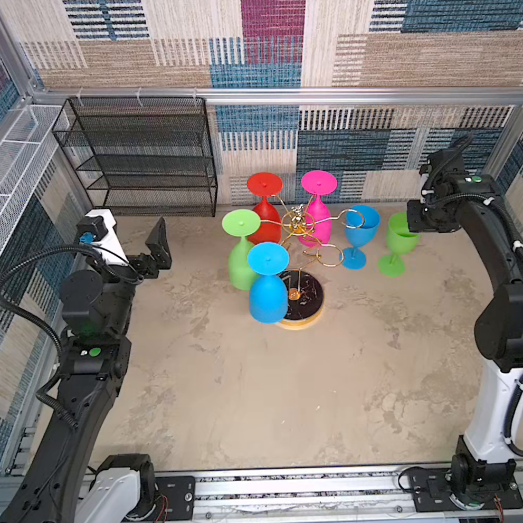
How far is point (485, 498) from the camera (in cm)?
69.2
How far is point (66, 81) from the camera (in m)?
0.936
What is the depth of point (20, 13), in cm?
82.3
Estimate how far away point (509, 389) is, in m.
0.584
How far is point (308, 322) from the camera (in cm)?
98.4
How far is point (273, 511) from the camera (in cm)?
74.0
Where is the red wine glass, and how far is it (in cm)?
(265, 184), 84.9 cm
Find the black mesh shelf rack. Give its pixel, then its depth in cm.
(143, 157), 111.8 cm
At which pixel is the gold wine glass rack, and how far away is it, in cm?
(304, 289), 103.0 cm
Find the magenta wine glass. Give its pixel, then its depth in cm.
(317, 183), 85.1 cm
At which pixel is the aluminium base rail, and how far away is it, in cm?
(295, 507), 74.2 cm
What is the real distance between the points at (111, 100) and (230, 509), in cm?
90.0
